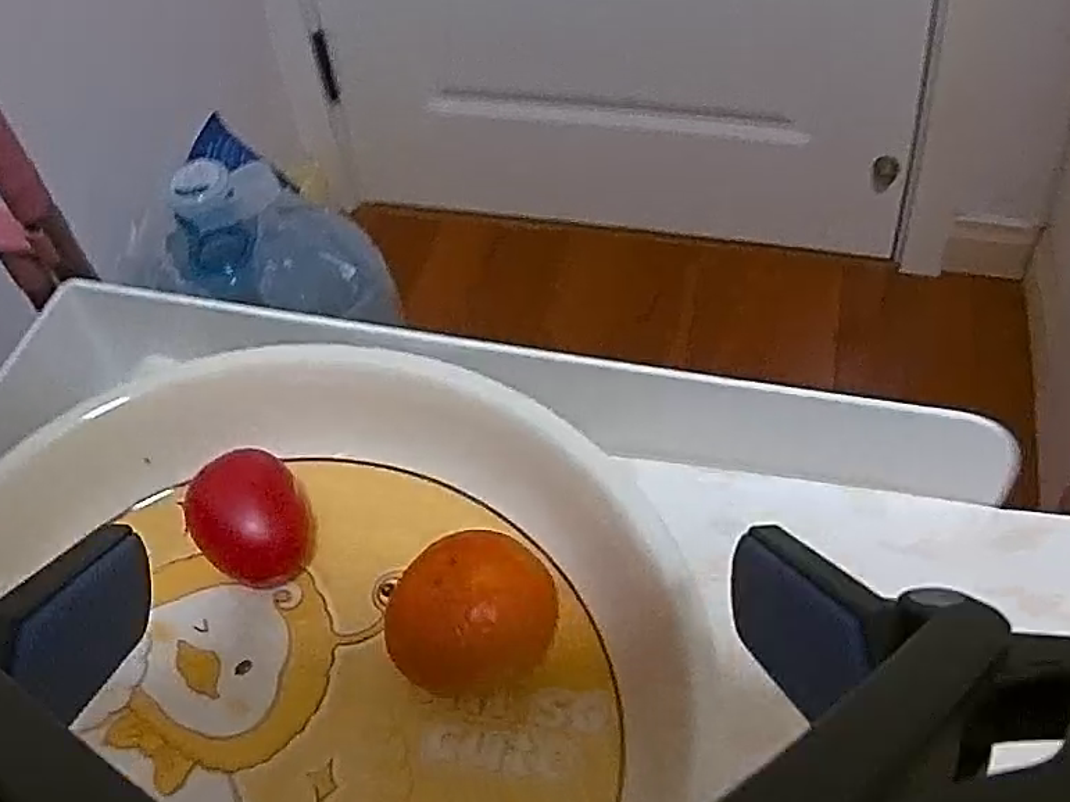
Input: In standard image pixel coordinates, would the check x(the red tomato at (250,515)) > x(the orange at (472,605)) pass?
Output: No
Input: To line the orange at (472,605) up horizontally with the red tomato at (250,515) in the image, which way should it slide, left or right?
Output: Left
